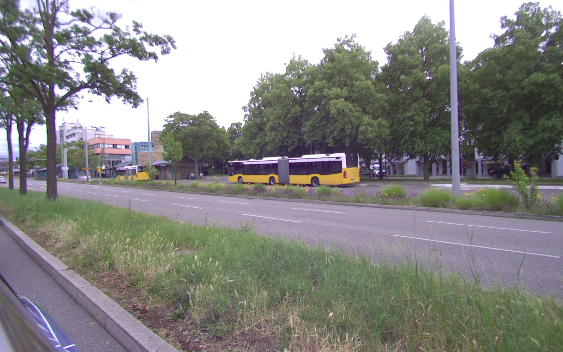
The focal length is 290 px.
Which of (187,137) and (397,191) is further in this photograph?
(187,137)

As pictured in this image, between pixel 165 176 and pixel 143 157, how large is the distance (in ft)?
49.7

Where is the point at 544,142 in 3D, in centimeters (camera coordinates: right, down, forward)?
(2099, -247, 2301)

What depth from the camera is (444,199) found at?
1248 cm

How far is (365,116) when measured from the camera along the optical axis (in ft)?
90.3

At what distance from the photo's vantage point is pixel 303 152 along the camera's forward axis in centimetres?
3647

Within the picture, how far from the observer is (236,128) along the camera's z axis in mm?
79731

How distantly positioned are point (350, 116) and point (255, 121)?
16639mm

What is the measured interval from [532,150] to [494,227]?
2185 centimetres

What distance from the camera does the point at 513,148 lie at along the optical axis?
2561 cm

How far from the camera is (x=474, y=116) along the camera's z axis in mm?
28237

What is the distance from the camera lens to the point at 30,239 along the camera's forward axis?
635cm

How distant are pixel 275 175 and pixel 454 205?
20974 mm

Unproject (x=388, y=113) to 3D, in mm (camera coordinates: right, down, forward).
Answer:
(11477, -6077, 29993)

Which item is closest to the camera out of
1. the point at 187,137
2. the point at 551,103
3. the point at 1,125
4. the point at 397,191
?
the point at 397,191

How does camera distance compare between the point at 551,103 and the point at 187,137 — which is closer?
the point at 551,103

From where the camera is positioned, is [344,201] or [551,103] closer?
[344,201]

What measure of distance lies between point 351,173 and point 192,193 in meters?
14.3

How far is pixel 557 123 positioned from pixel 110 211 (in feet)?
95.9

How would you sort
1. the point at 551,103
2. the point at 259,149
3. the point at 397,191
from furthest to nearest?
the point at 259,149 → the point at 551,103 → the point at 397,191

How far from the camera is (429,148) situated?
2703 centimetres

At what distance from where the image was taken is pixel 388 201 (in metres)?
14.0

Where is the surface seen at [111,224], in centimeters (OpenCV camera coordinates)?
(-427, 124, 755)
